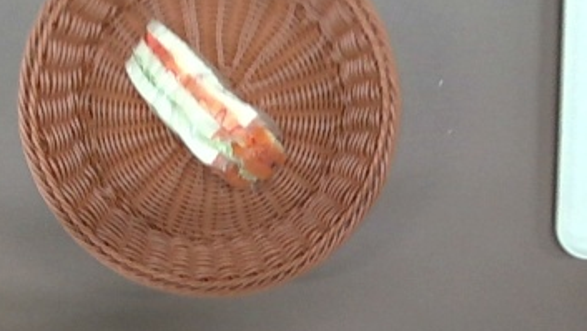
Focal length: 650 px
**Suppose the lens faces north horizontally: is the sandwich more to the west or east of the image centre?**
west

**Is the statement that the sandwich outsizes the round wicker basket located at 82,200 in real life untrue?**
yes

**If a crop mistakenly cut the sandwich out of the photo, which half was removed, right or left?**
left

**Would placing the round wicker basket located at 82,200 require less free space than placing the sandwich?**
no

